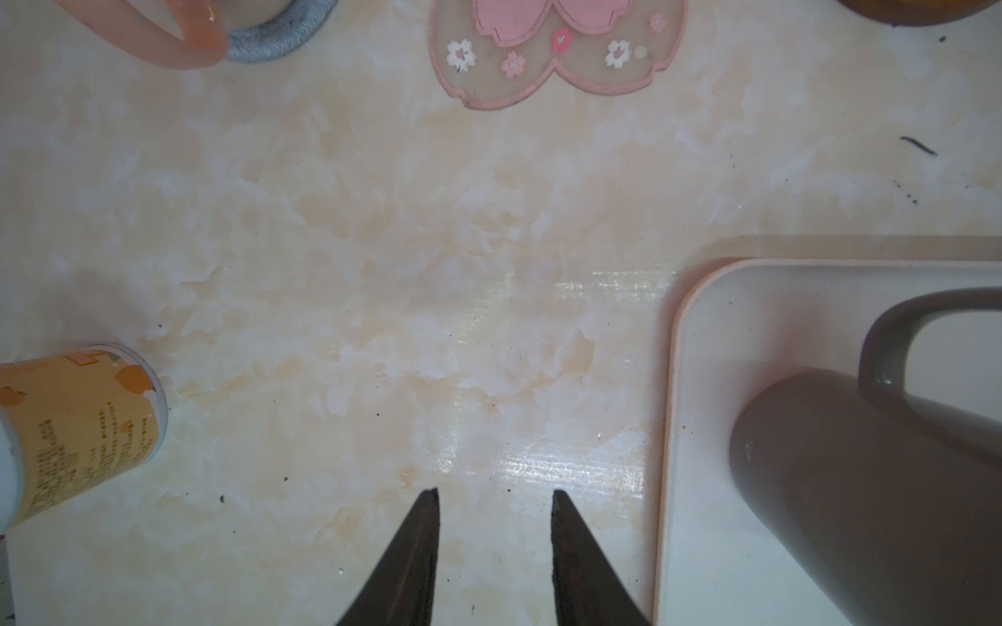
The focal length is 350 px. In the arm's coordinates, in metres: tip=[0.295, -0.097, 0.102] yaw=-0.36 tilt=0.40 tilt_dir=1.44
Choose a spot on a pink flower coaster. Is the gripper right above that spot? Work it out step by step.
Pink flower coaster: pixel (499, 44)
Spot straight below the gripper: (511, 395)
Error right in the image: about -0.005 m
Error up in the image: about 0.163 m
Image right, in the arm's axes = (cos(yaw), sin(yaw)) = (cos(-0.36), sin(-0.36)) = (0.936, -0.352)
Image up, in the arm's axes = (-sin(yaw), cos(yaw)) = (0.352, 0.936)
Move = error right * image right + error up * image up = -0.005 * (0.936, -0.352) + 0.163 * (0.352, 0.936) = (0.053, 0.154) m
Target = tip + move = (0.295, -0.097) + (0.053, 0.154) = (0.348, 0.057) m
Distance to move = sqrt(0.053^2 + 0.154^2) = 0.163 m
Lined up (within 0.02 m)? 0.163 >= 0.02, so no
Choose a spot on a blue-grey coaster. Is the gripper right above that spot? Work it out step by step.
Blue-grey coaster: pixel (262, 42)
Spot straight below the gripper: (511, 395)
Error right in the image: about -0.125 m
Error up in the image: about 0.171 m
Image right, in the arm's axes = (cos(yaw), sin(yaw)) = (cos(-0.36), sin(-0.36)) = (0.936, -0.352)
Image up, in the arm's axes = (-sin(yaw), cos(yaw)) = (0.352, 0.936)
Move = error right * image right + error up * image up = -0.125 * (0.936, -0.352) + 0.171 * (0.352, 0.936) = (-0.057, 0.204) m
Target = tip + move = (0.295, -0.097) + (-0.057, 0.204) = (0.238, 0.107) m
Distance to move = sqrt((-0.057)^2 + 0.204^2) = 0.212 m
Lined up (within 0.02 m)? 0.212 >= 0.02, so no
